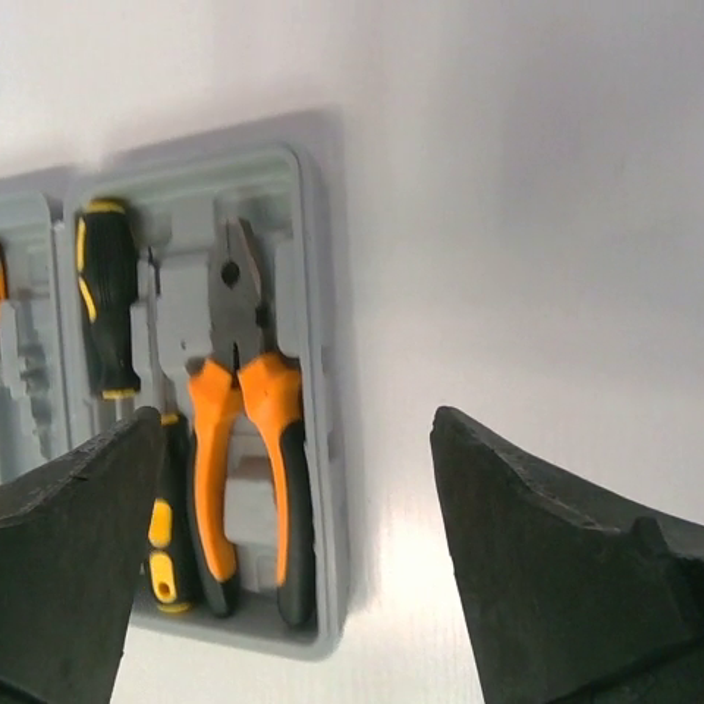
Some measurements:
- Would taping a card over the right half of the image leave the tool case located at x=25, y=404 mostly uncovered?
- yes
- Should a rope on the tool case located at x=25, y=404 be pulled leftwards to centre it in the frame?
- no
